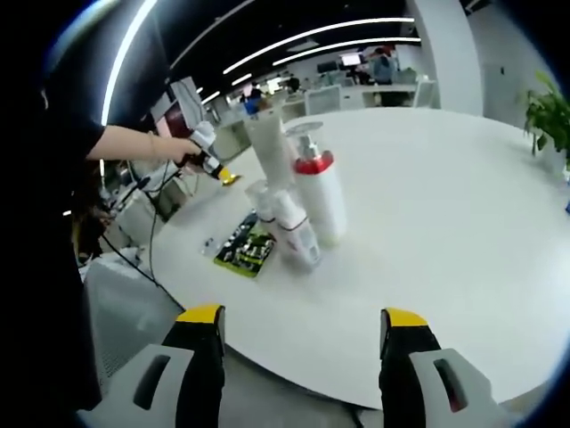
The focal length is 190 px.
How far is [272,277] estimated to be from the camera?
0.253 metres

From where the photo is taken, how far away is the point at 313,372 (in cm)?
14.4

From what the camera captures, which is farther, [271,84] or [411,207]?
[271,84]

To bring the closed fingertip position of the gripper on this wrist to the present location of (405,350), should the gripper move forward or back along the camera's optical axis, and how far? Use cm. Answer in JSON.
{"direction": "back", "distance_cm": 7.0}

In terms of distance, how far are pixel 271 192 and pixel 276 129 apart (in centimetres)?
6.8

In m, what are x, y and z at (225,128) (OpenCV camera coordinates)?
(-1.391, -1.815, 3.195)

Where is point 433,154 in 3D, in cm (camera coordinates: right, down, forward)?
(34.8, -16.8, 36.0)

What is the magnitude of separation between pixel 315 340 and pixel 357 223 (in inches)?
7.13

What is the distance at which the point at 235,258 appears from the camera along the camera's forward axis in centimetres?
30.1

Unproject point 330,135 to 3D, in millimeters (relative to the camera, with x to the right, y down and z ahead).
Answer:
(127, -311, 629)

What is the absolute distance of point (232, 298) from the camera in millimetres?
245

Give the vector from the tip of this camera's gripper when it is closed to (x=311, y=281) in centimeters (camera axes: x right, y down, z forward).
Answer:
(0.8, 2.2, 10.4)

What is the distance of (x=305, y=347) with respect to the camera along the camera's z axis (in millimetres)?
168

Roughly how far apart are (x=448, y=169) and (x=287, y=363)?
0.459 meters

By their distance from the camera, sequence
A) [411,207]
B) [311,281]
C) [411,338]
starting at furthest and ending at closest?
[411,207] → [311,281] → [411,338]

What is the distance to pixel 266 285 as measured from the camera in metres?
0.246

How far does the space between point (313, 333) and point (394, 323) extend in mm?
125

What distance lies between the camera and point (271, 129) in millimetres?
183

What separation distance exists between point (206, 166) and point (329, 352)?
51.1 centimetres

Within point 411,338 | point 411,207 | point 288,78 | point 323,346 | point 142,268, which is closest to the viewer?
point 411,338

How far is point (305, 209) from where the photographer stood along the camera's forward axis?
22.8cm

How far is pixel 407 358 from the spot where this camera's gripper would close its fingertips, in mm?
84

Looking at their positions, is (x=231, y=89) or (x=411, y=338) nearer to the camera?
(x=411, y=338)

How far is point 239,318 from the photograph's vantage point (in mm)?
216

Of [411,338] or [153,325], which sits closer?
[411,338]

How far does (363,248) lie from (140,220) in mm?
1857

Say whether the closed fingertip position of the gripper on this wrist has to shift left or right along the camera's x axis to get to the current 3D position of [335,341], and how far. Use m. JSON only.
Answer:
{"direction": "right", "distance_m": 0.030}
